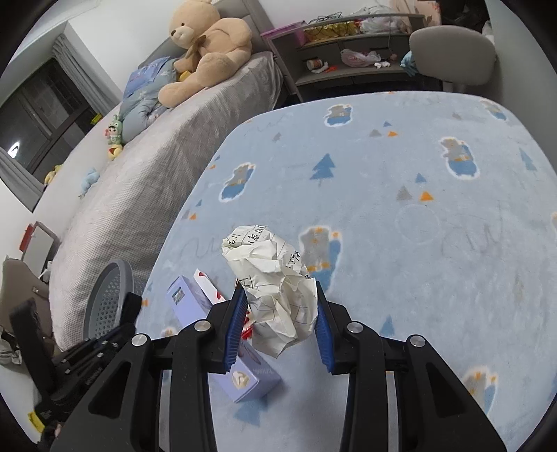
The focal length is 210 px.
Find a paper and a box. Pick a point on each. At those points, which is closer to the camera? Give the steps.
Paper: pixel (281, 291), depth ≈ 10.6 cm
Box: pixel (250, 379), depth ≈ 13.2 cm
Depths: 10.6 < 13.2
Closer to the camera: paper
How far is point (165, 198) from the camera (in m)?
0.595
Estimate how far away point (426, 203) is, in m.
0.193
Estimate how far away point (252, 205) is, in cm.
30.2
